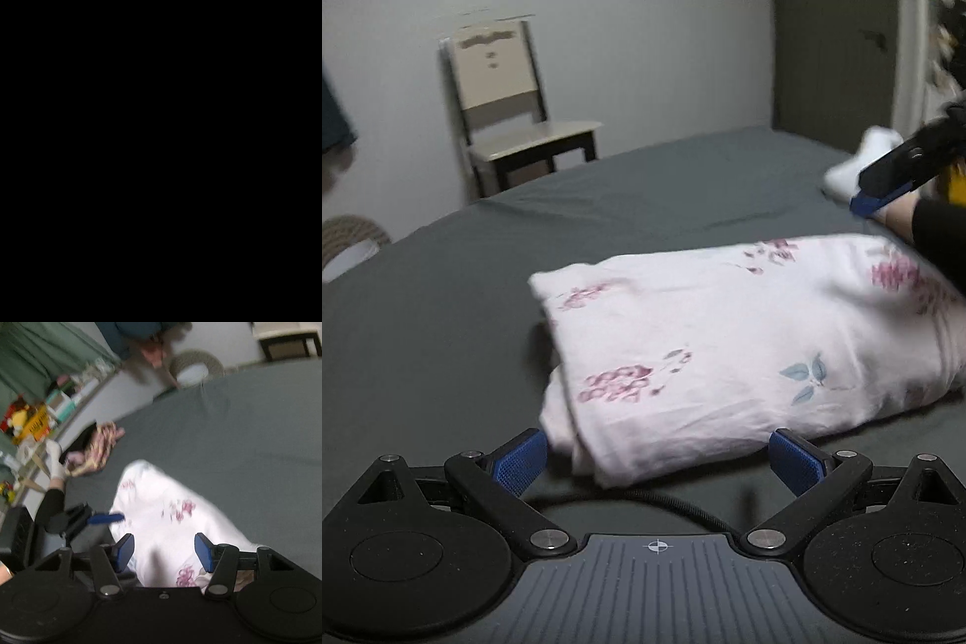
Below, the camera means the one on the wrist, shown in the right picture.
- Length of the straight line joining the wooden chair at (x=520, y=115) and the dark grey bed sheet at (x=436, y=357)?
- around 147.4 cm
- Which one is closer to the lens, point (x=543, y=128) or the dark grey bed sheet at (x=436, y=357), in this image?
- the dark grey bed sheet at (x=436, y=357)
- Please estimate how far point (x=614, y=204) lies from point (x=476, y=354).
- around 26.4 cm
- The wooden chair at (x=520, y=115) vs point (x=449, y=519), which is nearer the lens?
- point (x=449, y=519)
